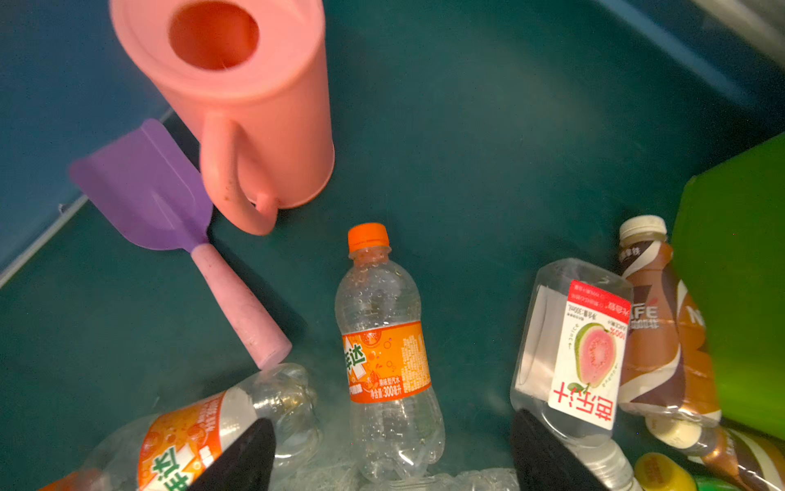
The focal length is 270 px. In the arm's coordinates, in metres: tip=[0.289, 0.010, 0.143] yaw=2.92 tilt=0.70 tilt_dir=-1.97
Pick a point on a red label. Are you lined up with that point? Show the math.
Red label: at (587, 295)
Going straight down, the gripper lands at: (365, 392)
Gap right in the image ≈ 0.171 m
Gap up in the image ≈ 0.060 m
Image right, in the arm's axes = (cos(yaw), sin(yaw)) = (cos(2.92), sin(2.92)) = (-0.976, 0.220)
Image up, in the arm's axes = (-sin(yaw), cos(yaw)) = (-0.220, -0.976)
Move = gap right × image right + gap up × image up = 0.171 × (-0.976, 0.220) + 0.060 × (-0.220, -0.976) = (-0.180, -0.021) m
New position = tip + move = (0.289, 0.010) + (-0.180, -0.021) = (0.109, -0.011) m
Length of the move = √((-0.180)² + (-0.021)²) = 0.181 m
Lined up (within 0.02 m)? 0.181 ≥ 0.02, so no
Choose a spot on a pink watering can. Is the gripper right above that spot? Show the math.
Pink watering can: at (274, 134)
Going straight down, the gripper lands at: (365, 392)
Gap right in the image ≈ -0.055 m
Gap up in the image ≈ 0.132 m
Image right, in the arm's axes = (cos(yaw), sin(yaw)) = (cos(2.92), sin(2.92)) = (-0.976, 0.220)
Image up, in the arm's axes = (-sin(yaw), cos(yaw)) = (-0.220, -0.976)
Move = gap right × image right + gap up × image up = -0.055 × (-0.976, 0.220) + 0.132 × (-0.220, -0.976) = (0.025, -0.141) m
New position = tip + move = (0.289, 0.010) + (0.025, -0.141) = (0.314, -0.131) m
Length of the move = √(0.025² + (-0.141)²) = 0.143 m
Lined up (within 0.02 m)? 0.143 ≥ 0.02, so no
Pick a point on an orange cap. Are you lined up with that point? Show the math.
Orange cap: at (369, 234)
Going straight down, the gripper lands at: (365, 392)
Gap right in the image ≈ 0.002 m
Gap up in the image ≈ 0.099 m
Image right, in the arm's axes = (cos(yaw), sin(yaw)) = (cos(2.92), sin(2.92)) = (-0.976, 0.220)
Image up, in the arm's axes = (-sin(yaw), cos(yaw)) = (-0.220, -0.976)
Move = gap right × image right + gap up × image up = 0.002 × (-0.976, 0.220) + 0.099 × (-0.220, -0.976) = (-0.024, -0.096) m
New position = tip + move = (0.289, 0.010) + (-0.024, -0.096) = (0.265, -0.086) m
Length of the move = √((-0.024)² + (-0.096)²) = 0.099 m
Lined up (within 0.02 m)? 0.099 ≥ 0.02, so no
